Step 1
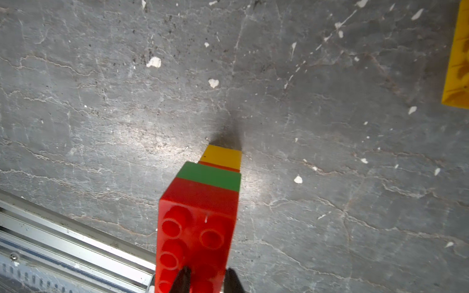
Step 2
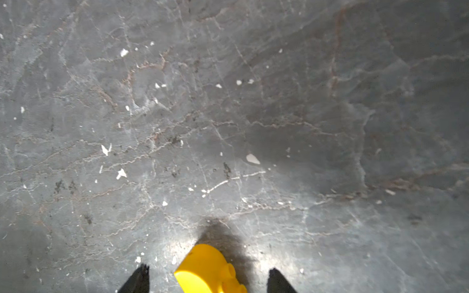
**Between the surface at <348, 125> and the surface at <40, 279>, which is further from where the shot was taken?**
the surface at <40, 279>

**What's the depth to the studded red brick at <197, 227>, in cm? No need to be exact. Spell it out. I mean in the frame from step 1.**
eight centimetres

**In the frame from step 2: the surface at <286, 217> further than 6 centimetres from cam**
yes

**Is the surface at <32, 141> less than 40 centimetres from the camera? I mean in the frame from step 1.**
yes

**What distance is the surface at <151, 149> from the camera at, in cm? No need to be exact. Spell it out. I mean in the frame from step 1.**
nineteen centimetres

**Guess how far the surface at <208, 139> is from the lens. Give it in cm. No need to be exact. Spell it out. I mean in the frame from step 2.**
fourteen centimetres

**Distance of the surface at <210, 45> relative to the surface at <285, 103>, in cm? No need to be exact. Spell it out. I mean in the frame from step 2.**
six centimetres

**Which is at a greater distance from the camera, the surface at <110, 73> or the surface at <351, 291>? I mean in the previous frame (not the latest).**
the surface at <351, 291>

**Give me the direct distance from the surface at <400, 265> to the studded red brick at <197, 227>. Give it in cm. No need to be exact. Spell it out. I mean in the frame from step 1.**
twenty-five centimetres

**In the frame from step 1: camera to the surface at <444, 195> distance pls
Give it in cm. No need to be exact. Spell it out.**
twenty centimetres

